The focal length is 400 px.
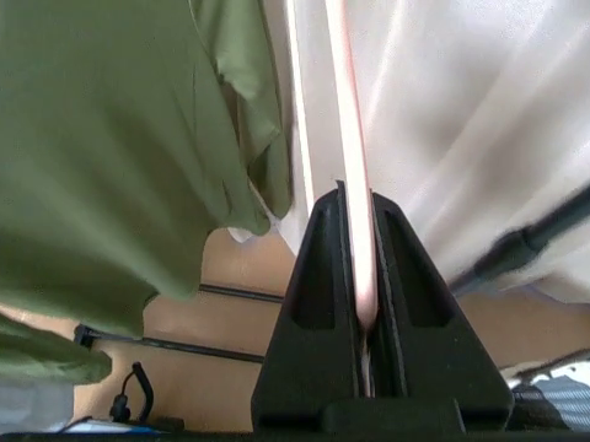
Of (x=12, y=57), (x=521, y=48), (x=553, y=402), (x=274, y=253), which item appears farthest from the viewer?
(x=274, y=253)

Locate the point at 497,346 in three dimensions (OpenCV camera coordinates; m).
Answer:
(0.554, 0.345, 1.051)

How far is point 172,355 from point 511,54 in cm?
96.2

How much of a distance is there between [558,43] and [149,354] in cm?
104.1

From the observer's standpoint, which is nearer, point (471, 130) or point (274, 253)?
point (471, 130)

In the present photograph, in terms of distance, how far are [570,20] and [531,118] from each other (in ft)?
0.524

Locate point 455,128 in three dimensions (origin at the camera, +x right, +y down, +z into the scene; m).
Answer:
(0.258, -0.149, 0.623)

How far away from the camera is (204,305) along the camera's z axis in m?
1.054

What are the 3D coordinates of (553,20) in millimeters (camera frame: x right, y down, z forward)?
(292, -227, 425)

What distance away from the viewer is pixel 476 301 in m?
1.081

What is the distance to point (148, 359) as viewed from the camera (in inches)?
40.14

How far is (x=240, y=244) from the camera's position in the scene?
1.103 m

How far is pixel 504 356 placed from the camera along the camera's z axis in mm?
1046

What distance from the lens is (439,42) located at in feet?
1.615

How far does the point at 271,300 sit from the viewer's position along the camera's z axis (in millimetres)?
1062

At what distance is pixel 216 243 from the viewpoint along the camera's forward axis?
1103mm

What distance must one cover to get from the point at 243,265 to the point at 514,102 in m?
0.758

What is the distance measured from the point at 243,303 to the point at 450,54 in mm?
778

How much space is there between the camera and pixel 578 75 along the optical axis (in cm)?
47.3

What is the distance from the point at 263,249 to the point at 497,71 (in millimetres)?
740

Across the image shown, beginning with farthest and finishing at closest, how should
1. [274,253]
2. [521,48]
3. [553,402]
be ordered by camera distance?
1. [274,253]
2. [553,402]
3. [521,48]

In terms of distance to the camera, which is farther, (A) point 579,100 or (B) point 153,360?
(B) point 153,360

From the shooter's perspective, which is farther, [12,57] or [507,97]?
[507,97]
